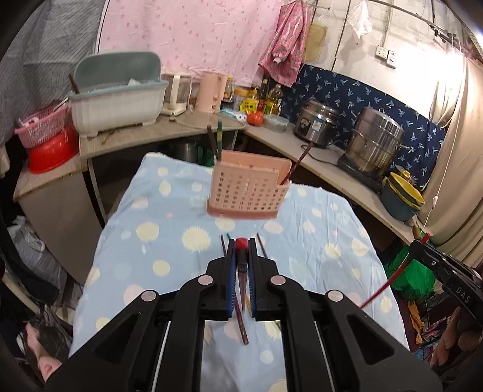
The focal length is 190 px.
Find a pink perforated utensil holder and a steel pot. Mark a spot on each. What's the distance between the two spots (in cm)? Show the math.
Pink perforated utensil holder: at (247, 188), depth ≈ 40.9 cm
Steel pot: at (377, 142), depth ≈ 67.9 cm
Difference across the image ≈ 67.0 cm
Depth difference = 67.9 - 40.9 = 27.0 cm
Total distance = √(difference across the image² + depth difference²) = √(67.0² + 27.0²) = 72.2 cm
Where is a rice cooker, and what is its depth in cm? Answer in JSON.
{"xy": [320, 124], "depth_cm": 94.9}
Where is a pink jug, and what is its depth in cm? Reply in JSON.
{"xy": [209, 92], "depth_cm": 89.5}
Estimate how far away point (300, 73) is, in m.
1.141
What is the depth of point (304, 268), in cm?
37.5
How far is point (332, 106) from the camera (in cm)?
109.0
